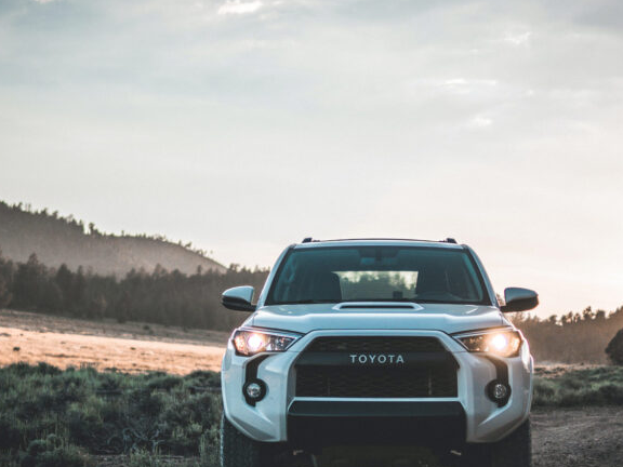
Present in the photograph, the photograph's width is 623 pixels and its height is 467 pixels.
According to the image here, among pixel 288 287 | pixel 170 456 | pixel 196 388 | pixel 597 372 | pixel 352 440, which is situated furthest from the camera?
pixel 597 372

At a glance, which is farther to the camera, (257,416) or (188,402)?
(188,402)

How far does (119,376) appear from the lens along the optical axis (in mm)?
21875

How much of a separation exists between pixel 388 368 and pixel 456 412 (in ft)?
1.89

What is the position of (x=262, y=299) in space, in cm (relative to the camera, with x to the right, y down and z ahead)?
(-44, 61, 651)

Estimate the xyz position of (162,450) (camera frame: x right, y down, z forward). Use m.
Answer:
(-1.85, 2.74, 9.02)

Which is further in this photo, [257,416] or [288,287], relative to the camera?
[288,287]

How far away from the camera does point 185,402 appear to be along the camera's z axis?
12.3 m

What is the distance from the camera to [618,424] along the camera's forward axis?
10.6m

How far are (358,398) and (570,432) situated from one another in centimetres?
618

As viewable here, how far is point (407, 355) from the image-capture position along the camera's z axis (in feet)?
16.5

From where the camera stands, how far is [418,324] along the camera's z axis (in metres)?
5.16

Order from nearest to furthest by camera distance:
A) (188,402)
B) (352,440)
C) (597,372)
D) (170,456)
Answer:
1. (352,440)
2. (170,456)
3. (188,402)
4. (597,372)

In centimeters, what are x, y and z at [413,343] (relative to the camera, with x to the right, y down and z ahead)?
(75, 80, 509)

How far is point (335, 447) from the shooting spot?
5059mm

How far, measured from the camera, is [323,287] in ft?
21.4

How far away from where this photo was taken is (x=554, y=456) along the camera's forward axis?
26.2ft

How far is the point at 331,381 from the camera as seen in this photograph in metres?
5.07

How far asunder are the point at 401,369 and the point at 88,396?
927 centimetres

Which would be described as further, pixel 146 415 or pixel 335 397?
pixel 146 415

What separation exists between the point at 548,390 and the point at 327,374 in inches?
475

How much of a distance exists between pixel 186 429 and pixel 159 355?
5571 cm

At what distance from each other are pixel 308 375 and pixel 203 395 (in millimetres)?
8949
